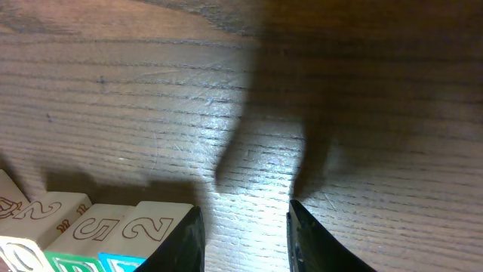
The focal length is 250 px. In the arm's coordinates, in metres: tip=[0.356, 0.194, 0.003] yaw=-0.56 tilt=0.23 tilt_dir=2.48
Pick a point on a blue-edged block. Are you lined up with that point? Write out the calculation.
Blue-edged block: at (115, 260)
Spot straight below the gripper: (245, 203)
Error right in the picture ≈ -0.045 m
Error up in the picture ≈ -0.013 m
Picture right, in the arm's axes = (cos(yaw), sin(yaw)) = (cos(-0.56), sin(-0.56)) = (0.847, -0.531)
Picture up, in the arm's axes = (-sin(yaw), cos(yaw)) = (0.531, 0.847)
Move = error right × picture right + error up × picture up = -0.045 × (0.847, -0.531) + (-0.013) × (0.531, 0.847) = (-0.045, 0.013) m
Target = tip + move = (0.356, 0.194) + (-0.045, 0.013) = (0.311, 0.207) m
Distance to move = √((-0.045)² + 0.013²) = 0.047 m
Lined up (within 0.02 m)? 0.047 ≥ 0.02, so no
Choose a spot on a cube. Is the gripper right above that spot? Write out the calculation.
Cube: at (38, 225)
Spot straight below the gripper: (245, 203)
Error right in the picture ≈ -0.091 m
Error up in the picture ≈ -0.012 m
Picture right, in the arm's axes = (cos(yaw), sin(yaw)) = (cos(-0.56), sin(-0.56)) = (0.847, -0.531)
Picture up, in the arm's axes = (-sin(yaw), cos(yaw)) = (0.531, 0.847)
Move = error right × picture right + error up × picture up = -0.091 × (0.847, -0.531) + (-0.012) × (0.531, 0.847) = (-0.083, 0.038) m
Target = tip + move = (0.356, 0.194) + (-0.083, 0.038) = (0.273, 0.232) m
Distance to move = √((-0.083)² + 0.038²) = 0.091 m
Lined up (within 0.02 m)? 0.091 ≥ 0.02, so no
